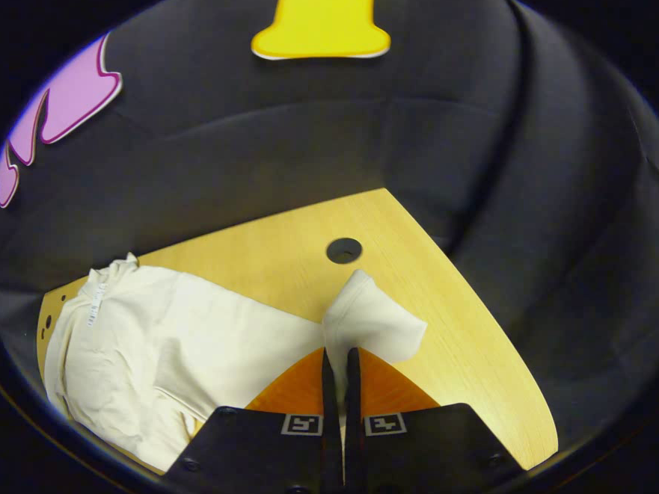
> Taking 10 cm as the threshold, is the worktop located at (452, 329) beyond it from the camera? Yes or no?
Yes.
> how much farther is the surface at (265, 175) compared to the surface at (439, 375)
13.3 cm.
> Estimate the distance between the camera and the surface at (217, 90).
20.2 cm.
